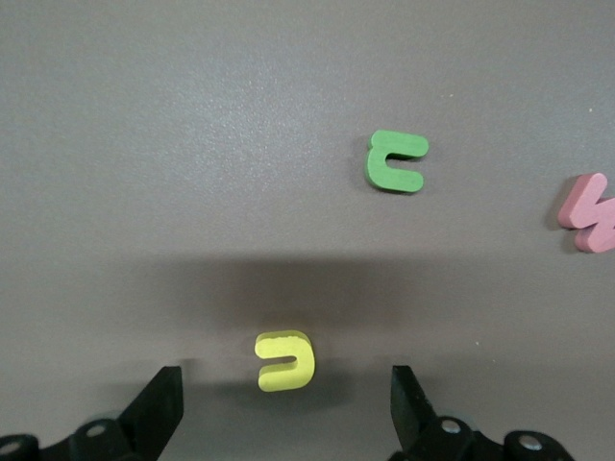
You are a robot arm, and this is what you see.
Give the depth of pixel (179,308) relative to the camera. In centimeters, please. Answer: I'd say 15.6cm.
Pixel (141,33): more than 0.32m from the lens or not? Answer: nope
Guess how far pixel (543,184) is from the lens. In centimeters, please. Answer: Depth: 16.4cm.
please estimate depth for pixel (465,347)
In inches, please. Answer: The camera is 6.6in from pixel (465,347).
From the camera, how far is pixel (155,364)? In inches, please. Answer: Pixel (155,364) sits about 6.2in away.
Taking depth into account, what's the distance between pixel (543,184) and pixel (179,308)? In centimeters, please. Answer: Roughly 16.8cm in a straight line.
